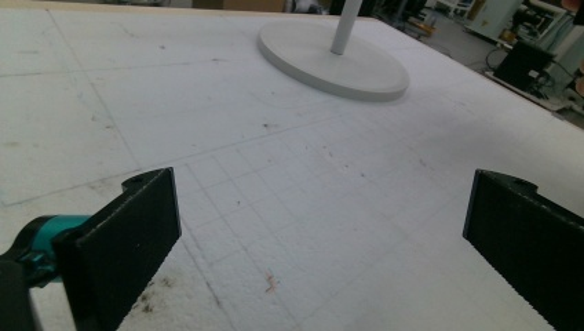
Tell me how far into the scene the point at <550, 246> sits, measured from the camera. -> 0.069 m.
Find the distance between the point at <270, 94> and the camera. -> Around 0.294 m.
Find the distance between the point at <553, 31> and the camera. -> Estimated at 3.049 m.
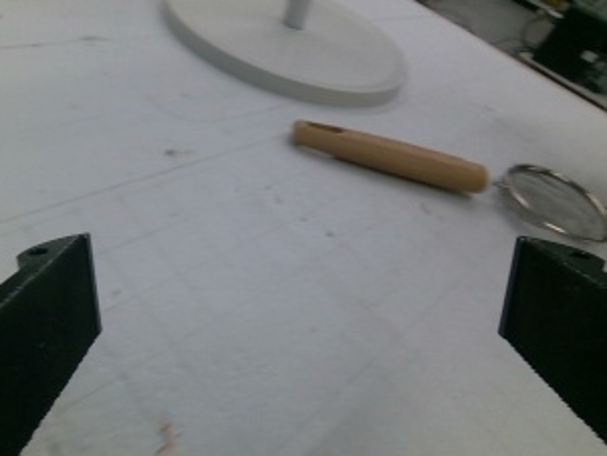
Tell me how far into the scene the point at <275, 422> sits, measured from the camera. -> 0.140 m.
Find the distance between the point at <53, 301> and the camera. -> Around 0.068 m.
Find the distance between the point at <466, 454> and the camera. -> Estimated at 0.159 m.
